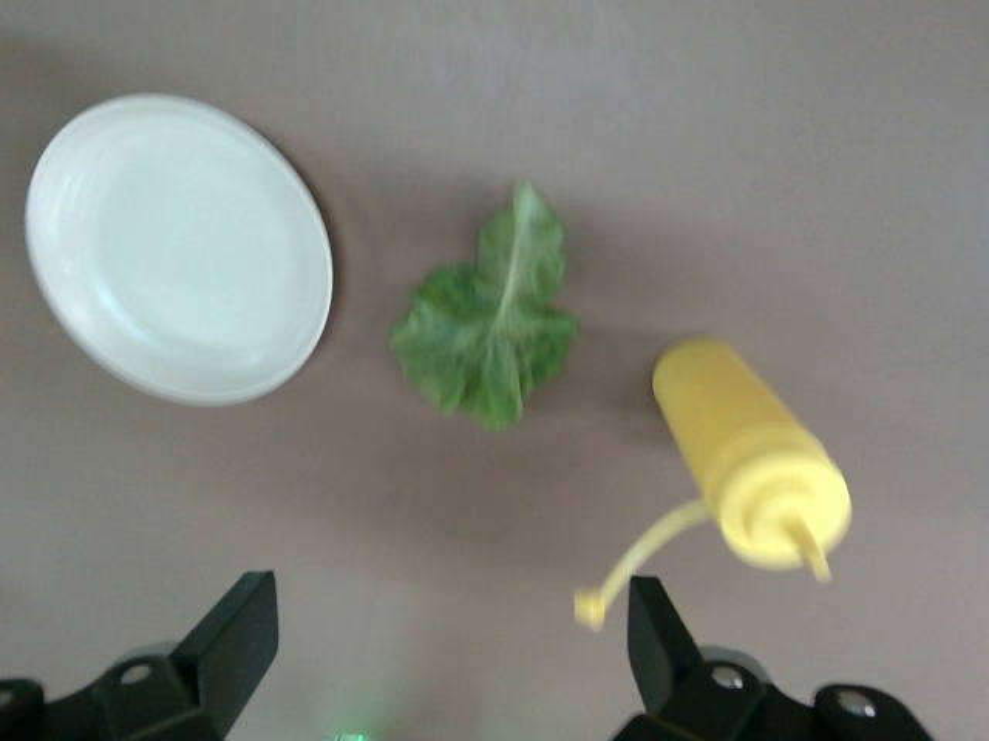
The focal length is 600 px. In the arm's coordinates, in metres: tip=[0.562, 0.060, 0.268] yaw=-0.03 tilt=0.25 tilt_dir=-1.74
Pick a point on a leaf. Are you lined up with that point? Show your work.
Leaf: pixel (482, 338)
Where the gripper would land: (490, 325)
Offset right in the image ~ -0.006 m
Offset up in the image ~ -0.009 m
Image right, in the arm's axes = (cos(yaw), sin(yaw)) = (cos(-0.03), sin(-0.03)) = (1.000, -0.030)
Image up, in the arm's axes = (-sin(yaw), cos(yaw)) = (0.030, 1.000)
Move = offset right * image right + offset up * image up = -0.006 * (1.000, -0.030) + (-0.009) * (0.030, 1.000) = (-0.006, -0.009) m
Target = tip + move = (0.562, 0.060) + (-0.006, -0.009) = (0.556, 0.051) m
Distance to move = sqrt((-0.006)**2 + (-0.009)**2) = 0.011 m
Lined up (within 0.02 m)? 0.011 < 0.02, so yes
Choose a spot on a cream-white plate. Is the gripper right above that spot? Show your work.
Cream-white plate: pixel (180, 246)
Where the gripper would land: (490, 325)
Offset right in the image ~ -0.212 m
Offset up in the image ~ 0.054 m
Image right, in the arm's axes = (cos(yaw), sin(yaw)) = (cos(-0.03), sin(-0.03)) = (1.000, -0.030)
Image up, in the arm's axes = (-sin(yaw), cos(yaw)) = (0.030, 1.000)
Move = offset right * image right + offset up * image up = -0.212 * (1.000, -0.030) + 0.054 * (0.030, 1.000) = (-0.210, 0.060) m
Target = tip + move = (0.562, 0.060) + (-0.210, 0.060) = (0.352, 0.120) m
Distance to move = sqrt((-0.210)**2 + 0.060**2) = 0.218 m
Lined up (within 0.02 m)? 0.218 >= 0.02, so no
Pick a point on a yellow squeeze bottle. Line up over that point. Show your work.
Yellow squeeze bottle: pixel (774, 493)
Where the gripper would land: (490, 325)
Offset right in the image ~ 0.135 m
Offset up in the image ~ -0.037 m
Image right, in the arm's axes = (cos(yaw), sin(yaw)) = (cos(-0.03), sin(-0.03)) = (1.000, -0.030)
Image up, in the arm's axes = (-sin(yaw), cos(yaw)) = (0.030, 1.000)
Move = offset right * image right + offset up * image up = 0.135 * (1.000, -0.030) + (-0.037) * (0.030, 1.000) = (0.134, -0.041) m
Target = tip + move = (0.562, 0.060) + (0.134, -0.041) = (0.696, 0.019) m
Distance to move = sqrt(0.134**2 + (-0.041)**2) = 0.140 m
Lined up before the move (within 0.02 m)? 0.140 >= 0.02, so no
